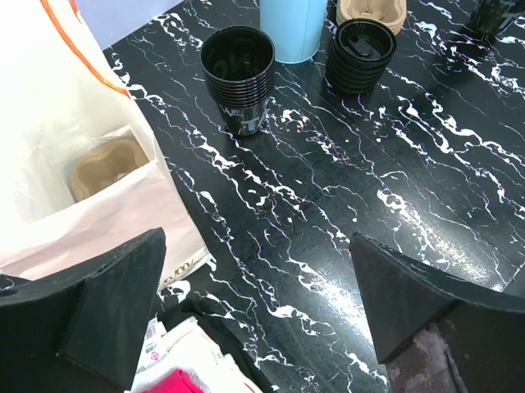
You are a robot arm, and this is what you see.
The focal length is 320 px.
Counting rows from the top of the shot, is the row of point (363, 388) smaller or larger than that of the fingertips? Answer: larger
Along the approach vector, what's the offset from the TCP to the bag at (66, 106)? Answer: about 233mm
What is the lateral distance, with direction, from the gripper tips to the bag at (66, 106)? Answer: left by 225mm
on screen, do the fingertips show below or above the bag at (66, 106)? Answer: below
